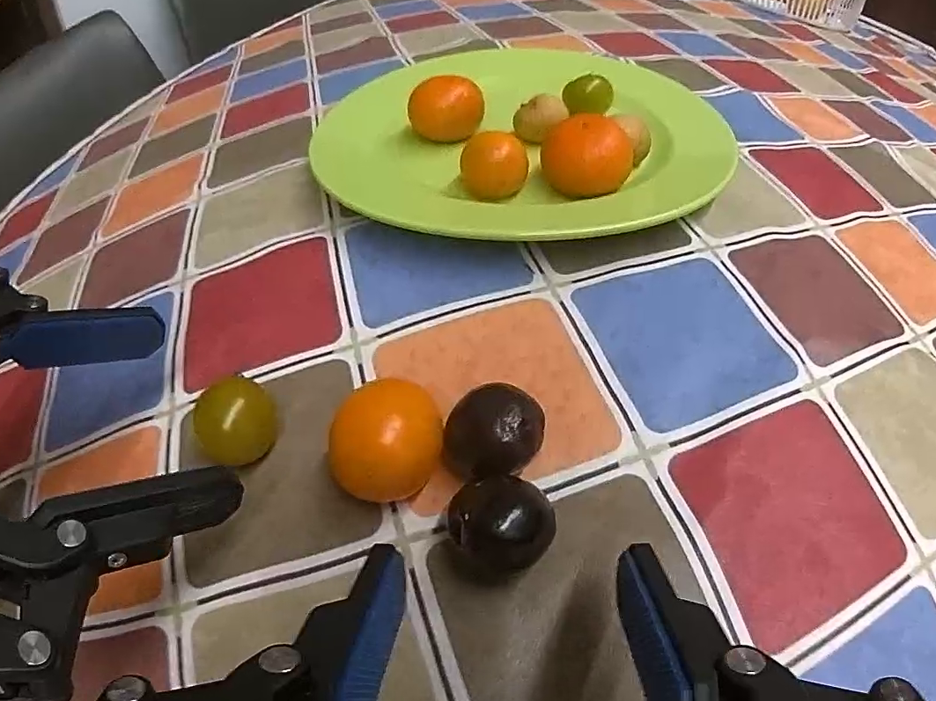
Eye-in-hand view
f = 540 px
The larger orange fruit seen at x=387, y=428 is roughly 3.1 cm across.
From the lens, the larger orange fruit seen at x=387, y=428 is about 13.8 cm away.
Checking the dark purple fruit seen at x=495, y=428 against the whole orange mandarin seen at x=588, y=155, the one with less depth is the dark purple fruit.
In the real scene, the larger orange fruit seen at x=387, y=428 and the whole orange mandarin seen at x=588, y=155 are separated by 14.4 cm, point to point.
